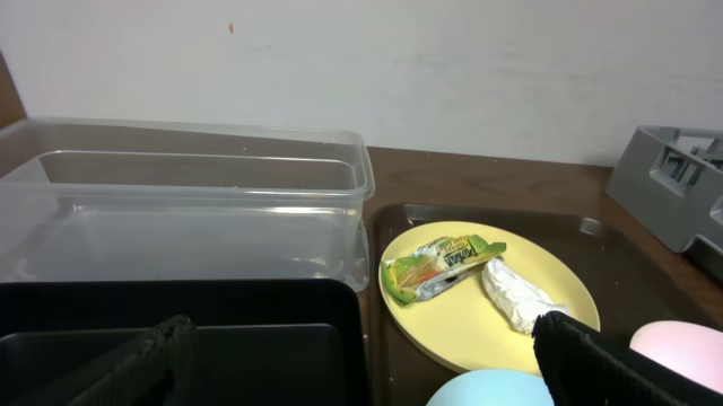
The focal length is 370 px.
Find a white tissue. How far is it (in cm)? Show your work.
Location: (521, 299)
Endpoints: (507, 317), (531, 283)
Apparent size = sqrt((531 - 507)^2 + (317 - 283)^2) = 42 px
Actual size: about 3.7 cm
Depth = focal length * actual size / apparent size = 370 * 3.7 / 42 = 32.6 cm
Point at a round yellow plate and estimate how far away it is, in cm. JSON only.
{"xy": [455, 326], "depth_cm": 30.0}
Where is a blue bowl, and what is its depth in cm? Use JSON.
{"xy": [488, 387], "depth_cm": 21.6}
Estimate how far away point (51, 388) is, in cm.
6.2
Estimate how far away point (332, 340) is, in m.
0.283
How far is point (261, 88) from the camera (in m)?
0.557
